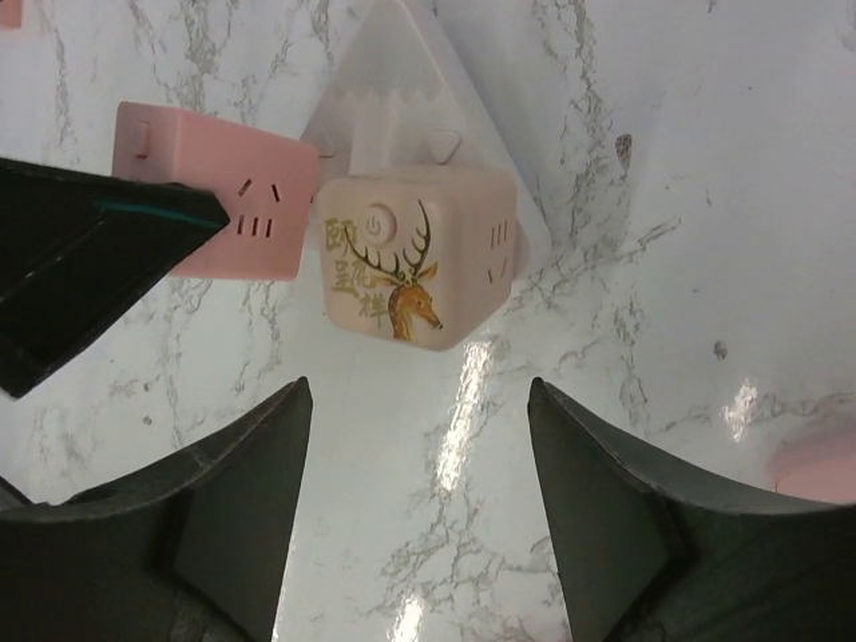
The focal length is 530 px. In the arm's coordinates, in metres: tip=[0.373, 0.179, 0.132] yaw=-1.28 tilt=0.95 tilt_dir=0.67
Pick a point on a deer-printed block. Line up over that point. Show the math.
Deer-printed block: at (417, 246)
Spot straight below the gripper: (531, 362)
Offset right in the picture ≈ -0.010 m
Offset up in the picture ≈ 0.045 m
Picture right, in the arm's axes = (cos(yaw), sin(yaw)) = (cos(-1.28), sin(-1.28)) = (0.287, -0.958)
Picture up, in the arm's axes = (-sin(yaw), cos(yaw)) = (0.958, 0.287)
Move = offset right · picture right + offset up · picture up = -0.010 · (0.287, -0.958) + 0.045 · (0.958, 0.287) = (0.040, 0.022) m
Target = tip + move = (0.373, 0.179) + (0.040, 0.022) = (0.413, 0.201) m
Length of the move = √(0.040² + 0.022²) = 0.046 m
Already lined up (within 0.02 m)? 0.046 ≥ 0.02, so no
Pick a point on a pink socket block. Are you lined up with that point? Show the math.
Pink socket block: at (260, 173)
Spot straight below the gripper: (531, 362)
Offset right in the picture ≈ -0.079 m
Offset up in the picture ≈ 0.078 m
Picture right, in the arm's axes = (cos(yaw), sin(yaw)) = (cos(-1.28), sin(-1.28)) = (0.287, -0.958)
Picture up, in the arm's axes = (-sin(yaw), cos(yaw)) = (0.958, 0.287)
Move = offset right · picture right + offset up · picture up = -0.079 · (0.287, -0.958) + 0.078 · (0.958, 0.287) = (0.052, 0.098) m
Target = tip + move = (0.373, 0.179) + (0.052, 0.098) = (0.425, 0.277) m
Length of the move = √(0.052² + 0.098²) = 0.111 m
Lined up (within 0.02 m)? 0.111 ≥ 0.02, so no
